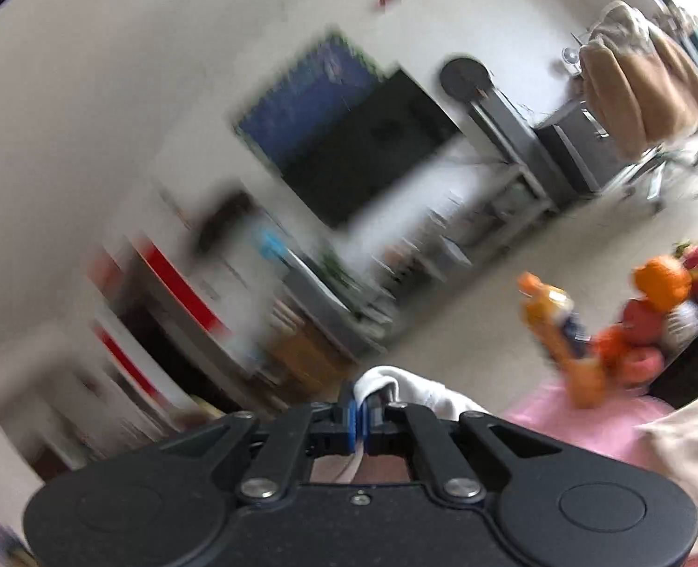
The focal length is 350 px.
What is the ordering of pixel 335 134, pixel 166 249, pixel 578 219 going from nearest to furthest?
pixel 578 219
pixel 335 134
pixel 166 249

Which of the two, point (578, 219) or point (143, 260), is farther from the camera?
point (143, 260)

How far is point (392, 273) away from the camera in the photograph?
101.47 inches

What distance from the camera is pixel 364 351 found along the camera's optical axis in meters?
2.632

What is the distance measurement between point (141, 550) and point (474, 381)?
1627 mm

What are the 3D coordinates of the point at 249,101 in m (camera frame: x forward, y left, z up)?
(2.339, 0.766, 1.403)

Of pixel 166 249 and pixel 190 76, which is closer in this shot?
pixel 190 76

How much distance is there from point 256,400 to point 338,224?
1579 millimetres

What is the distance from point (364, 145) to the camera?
7.611 ft

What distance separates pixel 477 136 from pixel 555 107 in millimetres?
686

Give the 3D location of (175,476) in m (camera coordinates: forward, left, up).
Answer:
(0.054, 0.034, -0.036)

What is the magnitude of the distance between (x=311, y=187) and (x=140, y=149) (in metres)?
1.625

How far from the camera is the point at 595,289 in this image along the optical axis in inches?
51.24

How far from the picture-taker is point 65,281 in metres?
3.041

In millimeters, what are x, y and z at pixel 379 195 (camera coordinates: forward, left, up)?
(2424, -211, 628)

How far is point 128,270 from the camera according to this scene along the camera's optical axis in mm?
3007

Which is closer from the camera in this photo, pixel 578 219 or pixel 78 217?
pixel 578 219

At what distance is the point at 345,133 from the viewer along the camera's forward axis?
230.8 centimetres

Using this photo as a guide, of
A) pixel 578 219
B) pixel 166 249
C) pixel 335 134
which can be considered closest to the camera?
pixel 578 219

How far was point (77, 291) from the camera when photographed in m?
3.143

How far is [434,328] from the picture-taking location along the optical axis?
2.268m

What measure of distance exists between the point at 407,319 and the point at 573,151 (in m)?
1.723

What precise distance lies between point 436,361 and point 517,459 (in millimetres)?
1947
